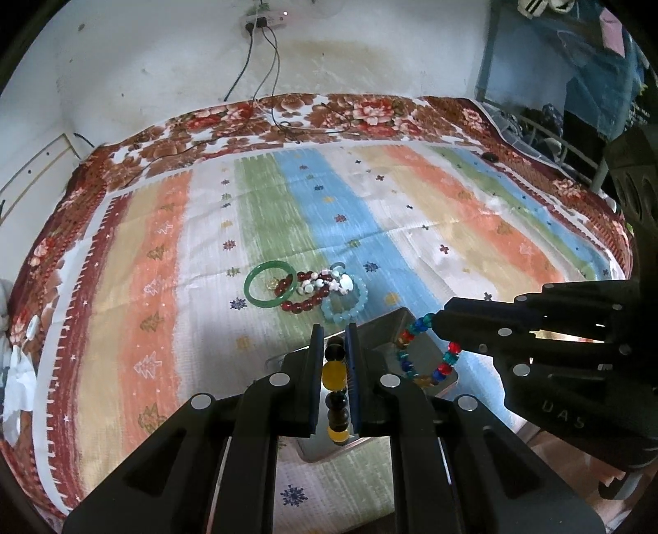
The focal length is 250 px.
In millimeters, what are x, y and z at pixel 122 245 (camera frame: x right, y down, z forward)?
(-411, -51, 365)

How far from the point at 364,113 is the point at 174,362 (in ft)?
3.215

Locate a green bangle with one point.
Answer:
(269,286)

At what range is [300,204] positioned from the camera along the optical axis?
1.493 feet

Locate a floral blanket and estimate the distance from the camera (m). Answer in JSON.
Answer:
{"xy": [354, 111], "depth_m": 0.833}

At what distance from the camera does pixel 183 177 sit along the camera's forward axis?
0.529 m

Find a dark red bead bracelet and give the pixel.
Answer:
(306, 304)

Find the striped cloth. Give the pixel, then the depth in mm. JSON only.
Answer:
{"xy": [411, 230], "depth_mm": 422}

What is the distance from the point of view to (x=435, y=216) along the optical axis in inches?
17.97

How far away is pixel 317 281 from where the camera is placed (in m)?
0.315

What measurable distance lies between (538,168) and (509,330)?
1160mm

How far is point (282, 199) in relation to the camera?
1.530ft

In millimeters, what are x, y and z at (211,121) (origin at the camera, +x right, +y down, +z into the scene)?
(-469, -576, 766)

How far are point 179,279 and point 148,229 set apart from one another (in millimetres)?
181

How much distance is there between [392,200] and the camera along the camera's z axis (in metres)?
0.477

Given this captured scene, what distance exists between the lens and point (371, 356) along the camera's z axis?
95 millimetres

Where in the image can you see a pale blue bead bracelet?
(346, 310)

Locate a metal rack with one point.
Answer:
(547, 136)

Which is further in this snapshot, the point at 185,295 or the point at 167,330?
the point at 185,295

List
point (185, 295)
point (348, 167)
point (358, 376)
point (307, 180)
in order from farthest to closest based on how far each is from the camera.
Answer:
point (348, 167)
point (307, 180)
point (185, 295)
point (358, 376)

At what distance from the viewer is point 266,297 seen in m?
0.315

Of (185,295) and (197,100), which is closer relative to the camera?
(185,295)

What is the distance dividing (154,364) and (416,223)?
462 millimetres
